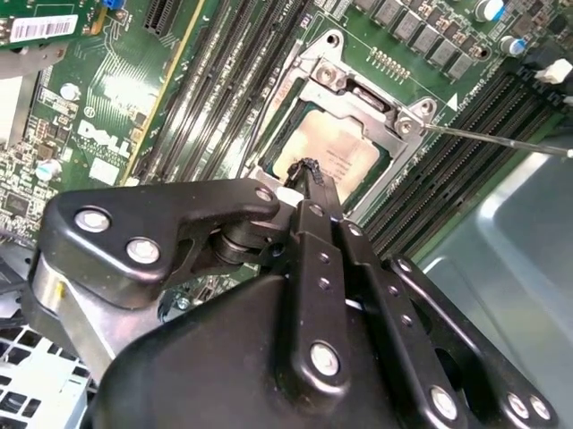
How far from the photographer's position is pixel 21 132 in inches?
6.86

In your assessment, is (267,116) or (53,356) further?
(53,356)

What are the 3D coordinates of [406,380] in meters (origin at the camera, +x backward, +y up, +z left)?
(-0.070, -0.034, -0.024)

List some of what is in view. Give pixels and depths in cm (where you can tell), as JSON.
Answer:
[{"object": "metal-framed socket", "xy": [333, 79], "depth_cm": 16.1}, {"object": "cpu", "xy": [345, 160], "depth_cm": 17.8}, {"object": "thin wire lever", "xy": [500, 139]}]

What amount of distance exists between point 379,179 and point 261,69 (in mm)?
82

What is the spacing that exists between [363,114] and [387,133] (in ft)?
0.051

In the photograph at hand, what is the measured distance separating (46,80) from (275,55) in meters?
0.108

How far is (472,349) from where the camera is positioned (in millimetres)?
98

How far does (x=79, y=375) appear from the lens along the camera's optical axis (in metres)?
0.236

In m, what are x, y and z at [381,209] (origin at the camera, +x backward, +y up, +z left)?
(-0.200, 0.001, -0.054)

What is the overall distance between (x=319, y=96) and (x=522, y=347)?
0.139 meters

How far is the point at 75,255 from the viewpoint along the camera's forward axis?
2.65 inches

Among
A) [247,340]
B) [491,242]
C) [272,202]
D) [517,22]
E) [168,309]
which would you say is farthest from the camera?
[168,309]

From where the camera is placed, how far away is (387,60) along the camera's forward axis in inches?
6.35

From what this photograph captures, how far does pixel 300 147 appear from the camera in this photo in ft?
0.572

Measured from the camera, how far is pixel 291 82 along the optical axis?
0.542 ft

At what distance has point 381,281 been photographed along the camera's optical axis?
100 millimetres

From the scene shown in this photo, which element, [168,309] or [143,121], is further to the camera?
[168,309]
